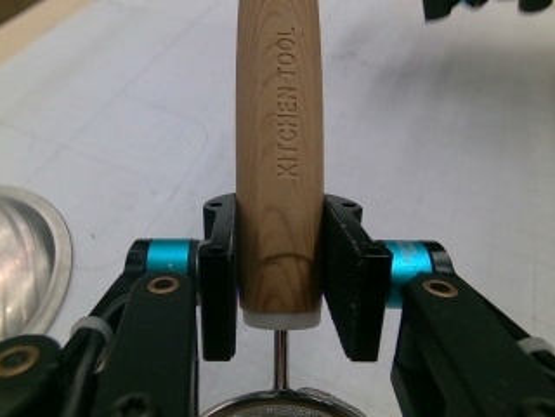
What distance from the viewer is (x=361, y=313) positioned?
0.07 meters

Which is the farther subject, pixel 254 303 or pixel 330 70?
pixel 330 70

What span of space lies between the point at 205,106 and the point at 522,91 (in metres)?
0.28

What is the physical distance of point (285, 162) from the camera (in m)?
0.08

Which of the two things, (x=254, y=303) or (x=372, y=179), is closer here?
(x=254, y=303)

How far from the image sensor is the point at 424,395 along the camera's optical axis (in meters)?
0.06

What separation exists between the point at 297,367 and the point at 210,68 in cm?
26.6

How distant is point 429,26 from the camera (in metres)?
0.41

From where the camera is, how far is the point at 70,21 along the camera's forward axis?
37.7 cm

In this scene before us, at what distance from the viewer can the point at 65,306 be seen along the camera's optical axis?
0.654 feet

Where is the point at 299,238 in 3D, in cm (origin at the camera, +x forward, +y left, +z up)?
(8.3, -0.5, -0.7)

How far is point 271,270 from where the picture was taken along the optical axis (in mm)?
82

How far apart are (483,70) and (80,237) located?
369mm

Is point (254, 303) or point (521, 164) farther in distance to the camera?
point (521, 164)

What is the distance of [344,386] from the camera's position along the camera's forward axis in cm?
18.8

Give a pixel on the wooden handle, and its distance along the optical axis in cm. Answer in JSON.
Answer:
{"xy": [278, 165], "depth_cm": 8.4}

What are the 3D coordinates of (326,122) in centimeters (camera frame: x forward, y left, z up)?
(30.6, -3.9, 6.9)

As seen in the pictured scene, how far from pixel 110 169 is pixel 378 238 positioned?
190 millimetres

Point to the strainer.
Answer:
[283,400]
